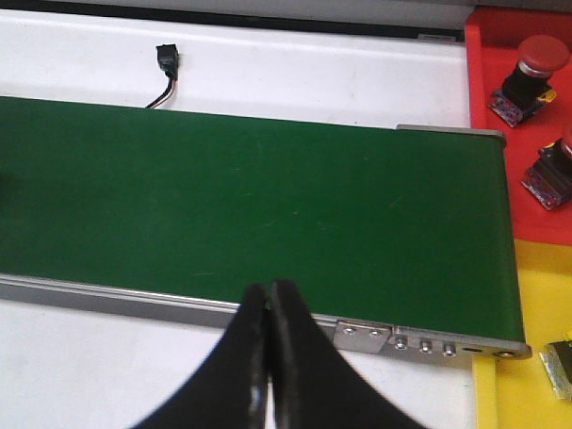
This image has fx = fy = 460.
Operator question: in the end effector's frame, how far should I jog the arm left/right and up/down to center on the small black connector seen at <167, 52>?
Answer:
11.0 centimeters left; 3.7 centimeters up
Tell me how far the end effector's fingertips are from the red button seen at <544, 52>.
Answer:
35.8 centimeters
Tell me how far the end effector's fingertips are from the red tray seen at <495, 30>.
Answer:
44.6 centimeters
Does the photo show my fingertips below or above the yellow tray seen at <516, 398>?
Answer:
above
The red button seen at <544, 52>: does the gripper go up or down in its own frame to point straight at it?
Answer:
up
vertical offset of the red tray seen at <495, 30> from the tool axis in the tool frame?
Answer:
5.8 centimeters up
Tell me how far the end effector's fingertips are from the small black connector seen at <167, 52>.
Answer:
41.9 centimeters
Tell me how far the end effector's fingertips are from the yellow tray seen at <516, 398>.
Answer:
28.2 centimeters
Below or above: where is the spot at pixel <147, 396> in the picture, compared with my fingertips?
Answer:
below
